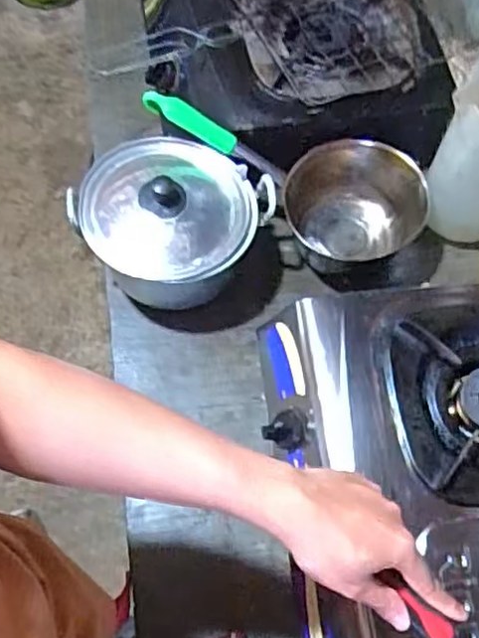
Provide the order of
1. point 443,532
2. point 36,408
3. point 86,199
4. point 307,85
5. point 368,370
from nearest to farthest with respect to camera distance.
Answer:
point 36,408, point 443,532, point 368,370, point 86,199, point 307,85

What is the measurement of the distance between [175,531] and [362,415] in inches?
9.70

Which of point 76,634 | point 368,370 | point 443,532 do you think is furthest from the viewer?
point 368,370

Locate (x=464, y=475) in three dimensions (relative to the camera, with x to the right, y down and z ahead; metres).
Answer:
(0.224, 0.157, 0.662)

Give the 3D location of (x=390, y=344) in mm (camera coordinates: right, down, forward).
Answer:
(162, 29, 725)

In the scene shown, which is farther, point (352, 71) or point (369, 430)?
point (352, 71)

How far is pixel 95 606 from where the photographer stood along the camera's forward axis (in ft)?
1.69

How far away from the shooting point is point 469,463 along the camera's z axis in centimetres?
67.4

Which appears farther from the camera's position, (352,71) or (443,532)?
(352,71)

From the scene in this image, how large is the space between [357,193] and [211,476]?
23.53 inches

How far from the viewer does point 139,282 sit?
84.9cm

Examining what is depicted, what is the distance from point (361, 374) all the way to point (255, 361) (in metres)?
0.16

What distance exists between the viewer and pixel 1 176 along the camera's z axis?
5.565 feet

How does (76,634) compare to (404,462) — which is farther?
(404,462)

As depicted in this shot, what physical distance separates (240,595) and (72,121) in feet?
4.71

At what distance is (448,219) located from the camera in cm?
89.7

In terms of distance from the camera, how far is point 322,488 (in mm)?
464

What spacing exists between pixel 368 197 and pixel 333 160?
7.1 centimetres

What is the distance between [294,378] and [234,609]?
0.852 feet

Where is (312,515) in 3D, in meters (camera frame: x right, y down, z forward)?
(0.050, 0.134, 0.448)

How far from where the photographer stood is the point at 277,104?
2.862 ft

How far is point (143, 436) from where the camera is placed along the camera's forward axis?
16.77 inches

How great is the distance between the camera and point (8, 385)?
408 mm
